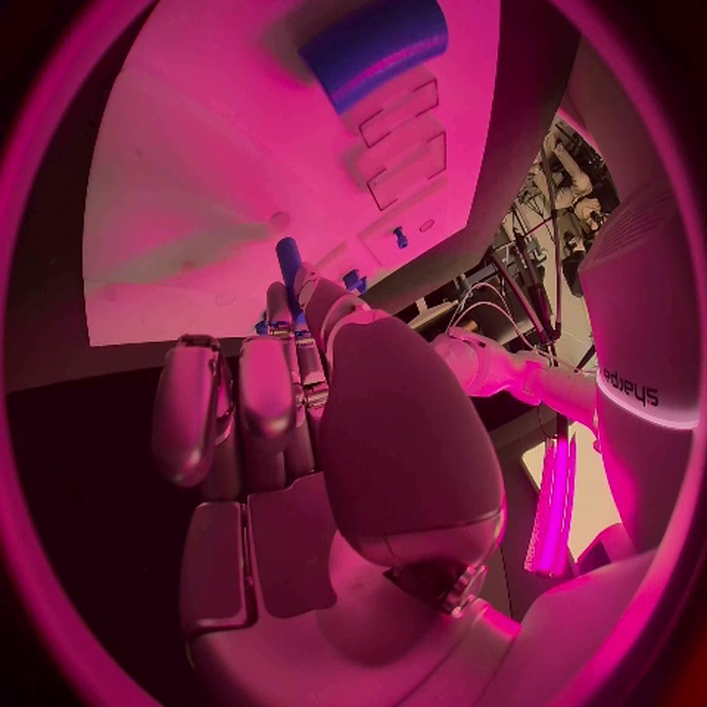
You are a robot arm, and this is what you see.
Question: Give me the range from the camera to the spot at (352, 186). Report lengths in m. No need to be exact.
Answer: 0.14

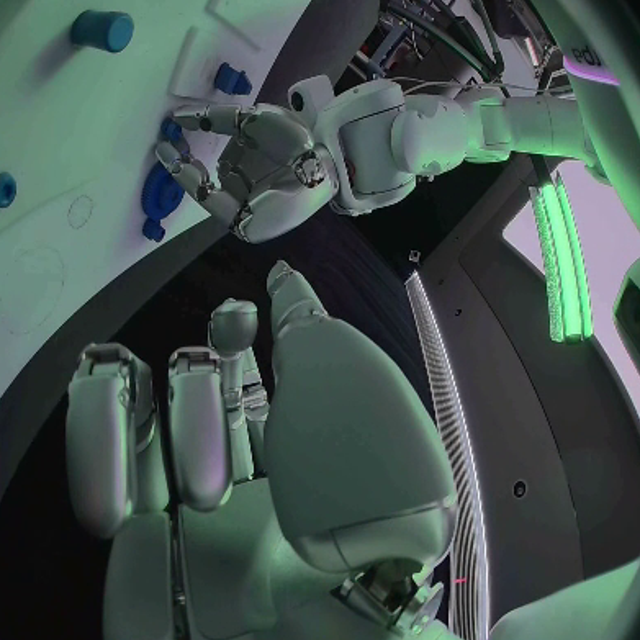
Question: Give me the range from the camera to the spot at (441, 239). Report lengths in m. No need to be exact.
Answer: 3.00

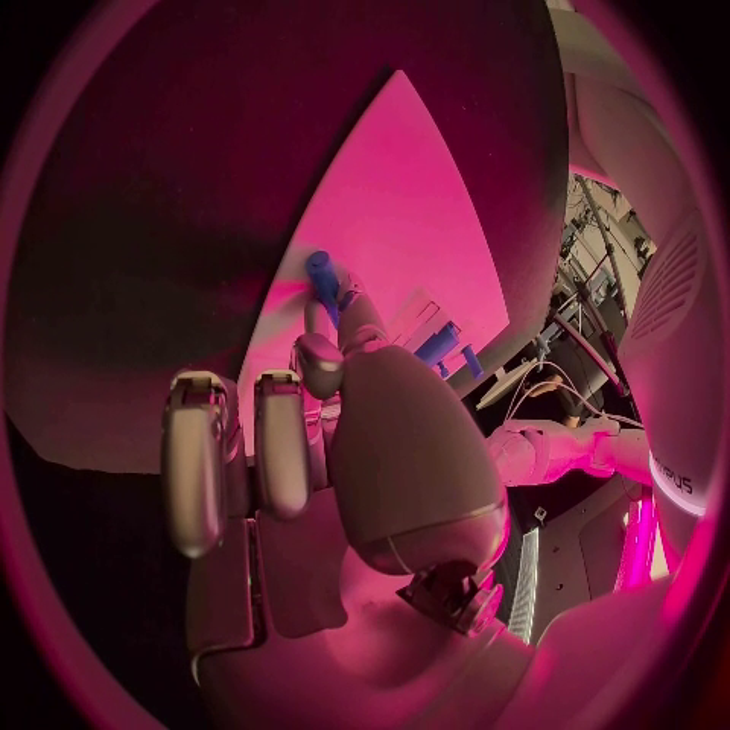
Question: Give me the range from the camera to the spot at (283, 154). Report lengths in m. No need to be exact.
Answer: 0.07

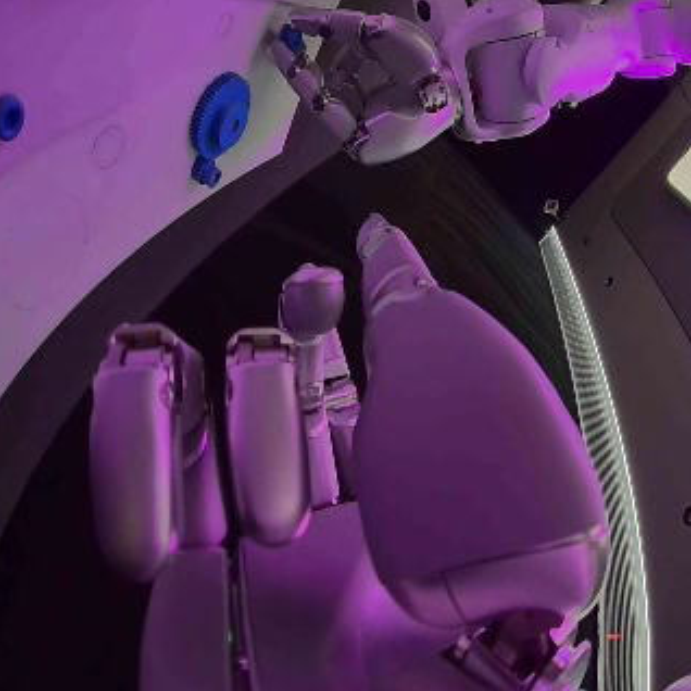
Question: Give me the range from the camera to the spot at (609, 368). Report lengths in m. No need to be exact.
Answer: 1.45

